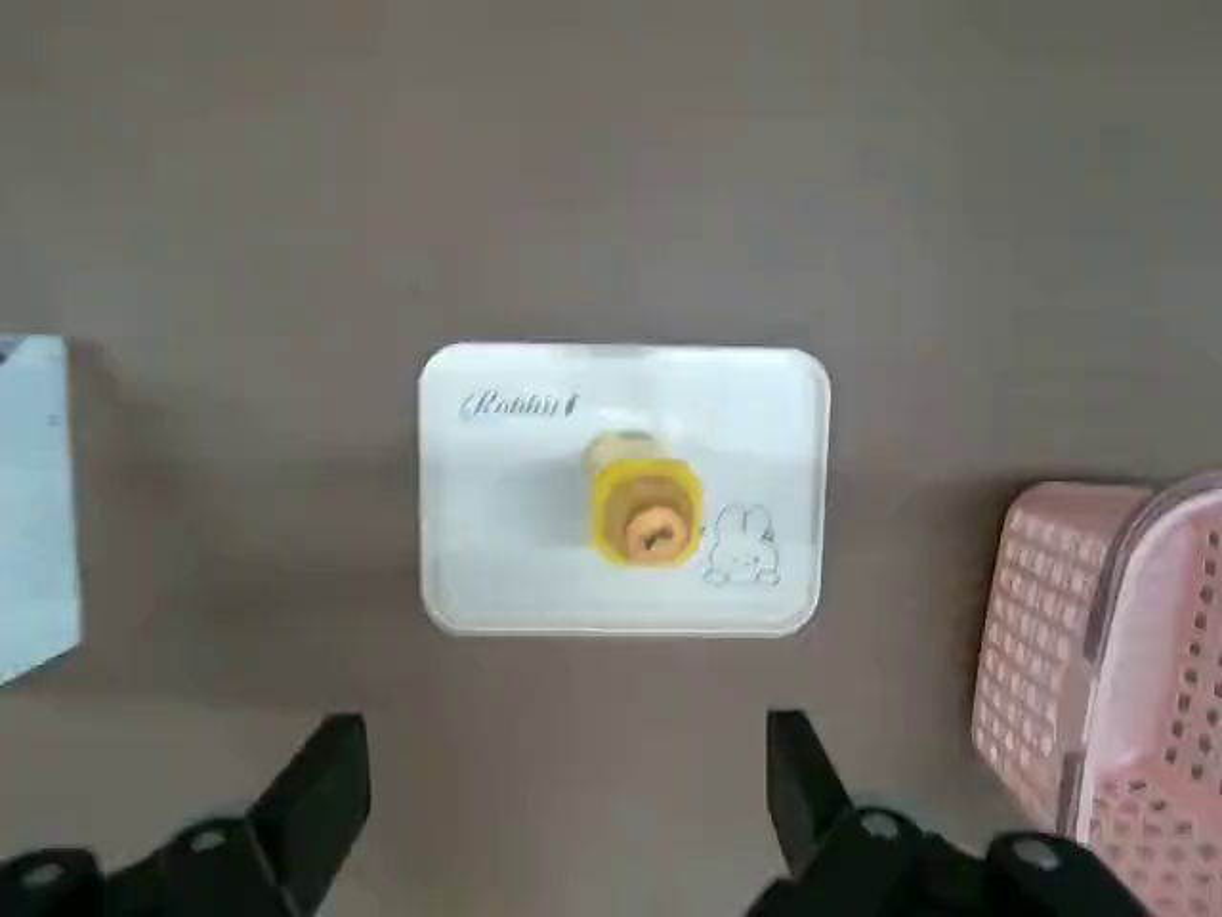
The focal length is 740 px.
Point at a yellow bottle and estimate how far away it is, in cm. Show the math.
Pixel: (646, 495)
Edge pixels: (592, 498), (701, 498)
Span in the image = 701 - 592 = 109 px
Real span ≈ 5.8 cm
Depth = focal length · real span / span in the image = 740 · 5.8 / 109 = 39.4 cm
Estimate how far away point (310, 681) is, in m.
0.58
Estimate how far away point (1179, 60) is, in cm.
54.2
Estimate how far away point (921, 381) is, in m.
0.57
